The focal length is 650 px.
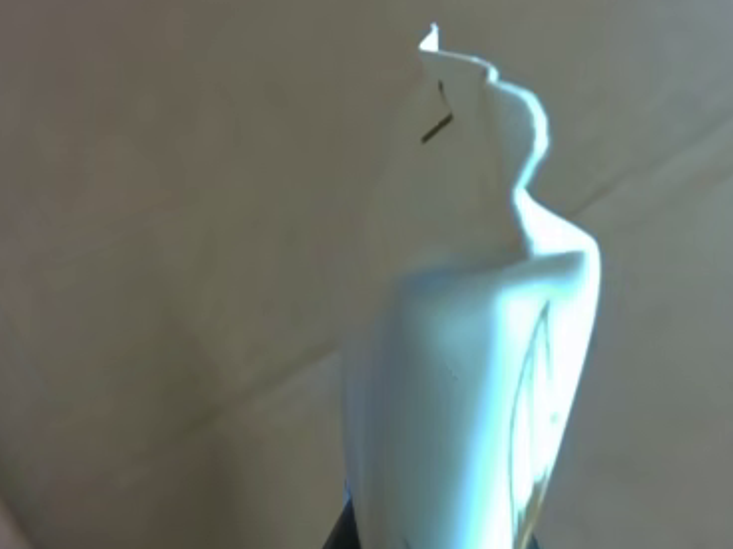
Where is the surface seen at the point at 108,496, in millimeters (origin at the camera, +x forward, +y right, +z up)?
(281, -108, -94)

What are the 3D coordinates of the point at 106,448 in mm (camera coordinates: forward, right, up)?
(280, -108, -73)

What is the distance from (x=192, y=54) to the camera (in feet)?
0.857

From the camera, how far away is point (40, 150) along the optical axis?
28.0 centimetres

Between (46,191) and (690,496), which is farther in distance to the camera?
(46,191)

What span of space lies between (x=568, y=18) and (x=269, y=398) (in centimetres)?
18.1

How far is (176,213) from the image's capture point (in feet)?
0.876

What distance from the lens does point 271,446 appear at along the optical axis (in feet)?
0.859

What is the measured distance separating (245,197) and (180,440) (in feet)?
0.338

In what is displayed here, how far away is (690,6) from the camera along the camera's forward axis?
21.2 centimetres

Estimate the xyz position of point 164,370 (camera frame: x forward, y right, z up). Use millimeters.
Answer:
(272, -81, -40)

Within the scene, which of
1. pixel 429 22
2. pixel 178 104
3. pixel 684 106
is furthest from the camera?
pixel 178 104

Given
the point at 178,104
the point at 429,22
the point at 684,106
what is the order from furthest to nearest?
1. the point at 178,104
2. the point at 429,22
3. the point at 684,106

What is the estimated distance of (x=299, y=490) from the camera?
0.260 metres

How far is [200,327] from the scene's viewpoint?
267 millimetres

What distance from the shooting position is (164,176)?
0.877 ft

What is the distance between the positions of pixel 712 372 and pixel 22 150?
0.284 m

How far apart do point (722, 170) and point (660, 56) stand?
0.045 meters

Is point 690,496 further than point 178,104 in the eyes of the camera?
No

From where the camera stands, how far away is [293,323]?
257 millimetres

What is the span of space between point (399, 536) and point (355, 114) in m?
0.200
